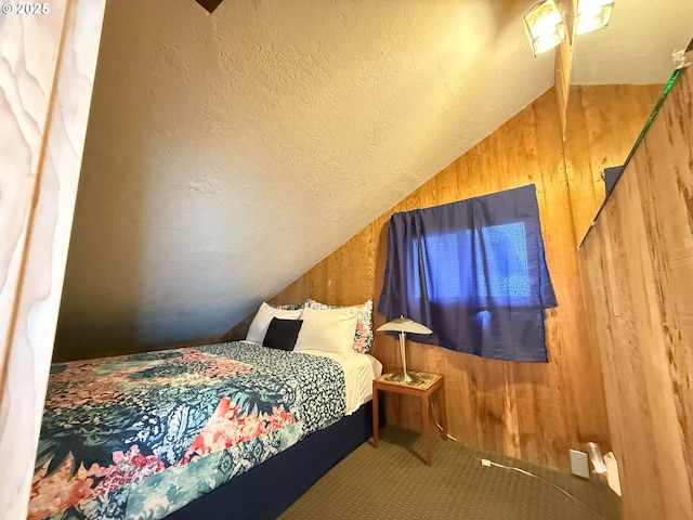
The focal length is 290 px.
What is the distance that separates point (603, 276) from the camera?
104 cm

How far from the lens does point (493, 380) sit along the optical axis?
78.4 inches

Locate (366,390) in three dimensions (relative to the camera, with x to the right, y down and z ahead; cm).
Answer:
(15, 98, 217)

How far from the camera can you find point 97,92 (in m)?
1.09

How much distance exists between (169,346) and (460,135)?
11.4ft

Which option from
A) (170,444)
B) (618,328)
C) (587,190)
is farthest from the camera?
(587,190)

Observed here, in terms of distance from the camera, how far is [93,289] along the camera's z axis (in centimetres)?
204

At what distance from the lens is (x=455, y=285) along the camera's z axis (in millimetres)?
2129

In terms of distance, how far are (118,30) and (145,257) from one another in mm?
1355

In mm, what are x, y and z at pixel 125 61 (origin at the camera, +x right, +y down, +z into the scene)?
(-798, -716, 1038)

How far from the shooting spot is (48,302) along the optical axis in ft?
1.07

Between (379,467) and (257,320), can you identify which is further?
(257,320)

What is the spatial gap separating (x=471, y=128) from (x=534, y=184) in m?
0.58

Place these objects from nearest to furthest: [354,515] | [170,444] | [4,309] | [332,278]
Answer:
1. [4,309]
2. [170,444]
3. [354,515]
4. [332,278]

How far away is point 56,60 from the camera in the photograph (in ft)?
1.13

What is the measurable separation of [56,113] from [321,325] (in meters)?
2.20

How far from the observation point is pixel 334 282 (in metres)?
2.85

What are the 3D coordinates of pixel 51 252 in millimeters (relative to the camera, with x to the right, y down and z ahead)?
(-338, -8, 330)

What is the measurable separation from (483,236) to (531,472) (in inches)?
58.1

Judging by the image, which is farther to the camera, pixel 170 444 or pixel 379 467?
pixel 379 467

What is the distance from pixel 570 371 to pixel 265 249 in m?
2.27

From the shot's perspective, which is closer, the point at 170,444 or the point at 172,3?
the point at 172,3

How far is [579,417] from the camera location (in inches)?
67.6
